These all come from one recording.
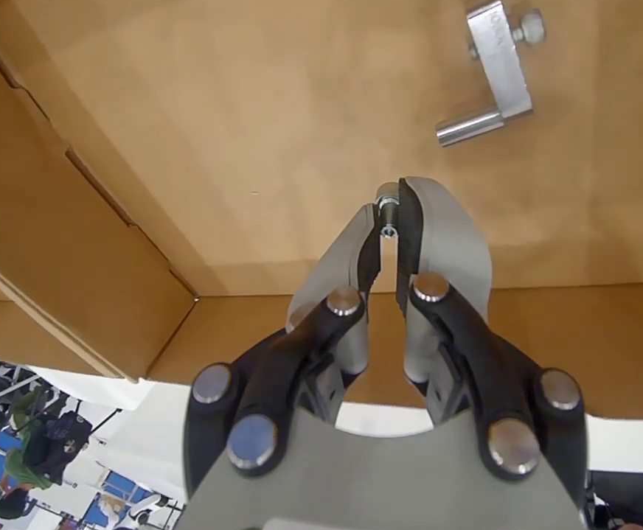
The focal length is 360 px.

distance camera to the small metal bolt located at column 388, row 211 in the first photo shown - 12.3cm
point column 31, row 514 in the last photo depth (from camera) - 376.3cm
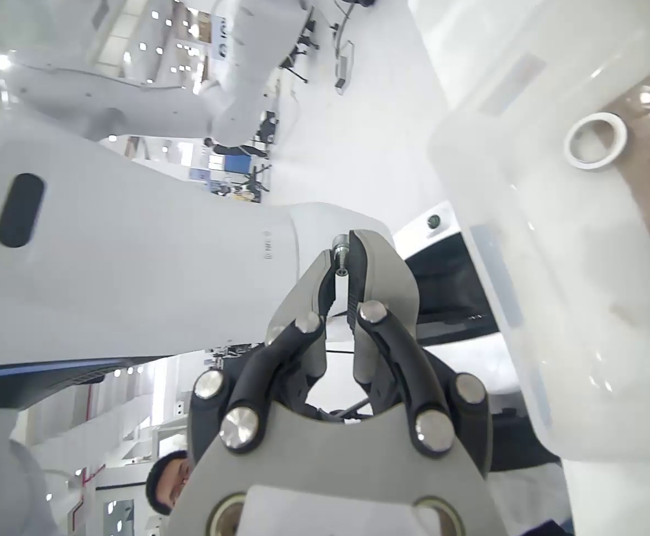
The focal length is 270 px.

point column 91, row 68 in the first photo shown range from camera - 15.9cm
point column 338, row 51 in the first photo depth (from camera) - 11.8cm
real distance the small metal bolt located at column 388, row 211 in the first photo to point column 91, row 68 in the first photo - 15.2cm
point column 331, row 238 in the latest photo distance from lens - 38.4cm
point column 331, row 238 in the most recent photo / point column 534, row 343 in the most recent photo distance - 26.5cm
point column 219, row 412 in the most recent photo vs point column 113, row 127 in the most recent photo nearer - point column 219, row 412 in the most recent photo
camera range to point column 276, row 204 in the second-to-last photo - 18.5cm
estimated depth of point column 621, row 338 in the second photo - 20.3cm
